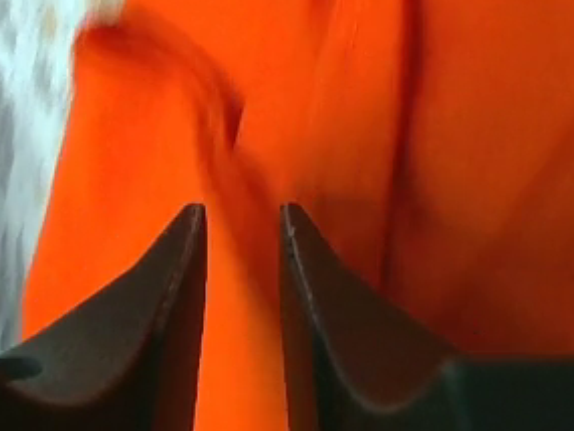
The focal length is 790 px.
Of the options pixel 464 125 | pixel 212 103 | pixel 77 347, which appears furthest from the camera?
pixel 212 103

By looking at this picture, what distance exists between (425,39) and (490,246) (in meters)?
0.04

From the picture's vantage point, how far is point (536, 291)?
0.14m

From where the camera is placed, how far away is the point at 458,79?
0.14 m

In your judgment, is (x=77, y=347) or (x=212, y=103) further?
(x=212, y=103)

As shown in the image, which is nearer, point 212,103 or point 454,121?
point 454,121

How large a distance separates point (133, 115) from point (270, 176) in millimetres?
55

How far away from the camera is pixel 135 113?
8.44 inches

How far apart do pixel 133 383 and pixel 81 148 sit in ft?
0.56

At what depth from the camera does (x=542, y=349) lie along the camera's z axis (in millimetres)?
141

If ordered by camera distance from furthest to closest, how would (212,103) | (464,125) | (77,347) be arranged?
(212,103)
(464,125)
(77,347)

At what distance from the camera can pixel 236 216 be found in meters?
0.19

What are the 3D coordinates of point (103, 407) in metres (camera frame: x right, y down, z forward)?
(-0.012, 0.012, 0.051)

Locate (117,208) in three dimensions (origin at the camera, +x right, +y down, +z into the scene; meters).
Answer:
(-0.049, -0.002, 0.227)

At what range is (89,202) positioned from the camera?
0.23 metres

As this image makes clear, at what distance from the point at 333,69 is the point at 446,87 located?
0.03 m

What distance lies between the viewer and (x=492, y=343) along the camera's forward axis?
0.479 feet

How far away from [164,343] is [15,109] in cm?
25.9

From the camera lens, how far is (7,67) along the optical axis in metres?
0.32

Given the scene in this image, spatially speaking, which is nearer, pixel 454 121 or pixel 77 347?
pixel 77 347

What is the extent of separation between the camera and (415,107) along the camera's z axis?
0.15 m

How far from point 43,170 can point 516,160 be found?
214 mm

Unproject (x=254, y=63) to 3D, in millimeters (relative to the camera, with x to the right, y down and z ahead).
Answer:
(-8, -35, 182)
